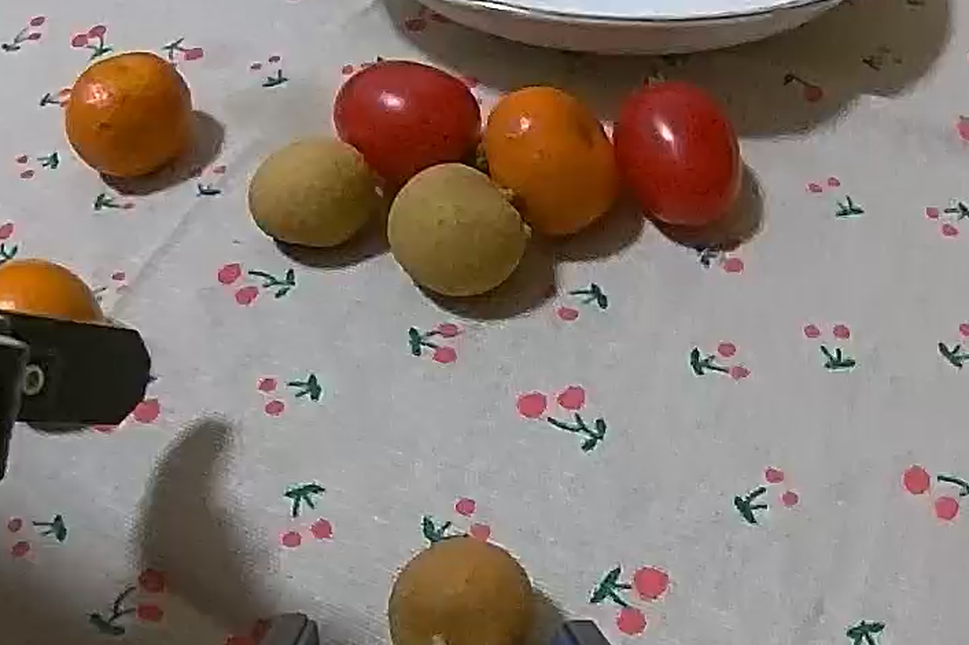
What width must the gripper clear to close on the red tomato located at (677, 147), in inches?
1.1 in
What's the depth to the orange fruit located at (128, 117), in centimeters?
25.3 cm
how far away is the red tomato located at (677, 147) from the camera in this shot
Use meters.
0.222 m
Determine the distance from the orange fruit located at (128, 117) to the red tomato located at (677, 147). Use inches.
5.5 in
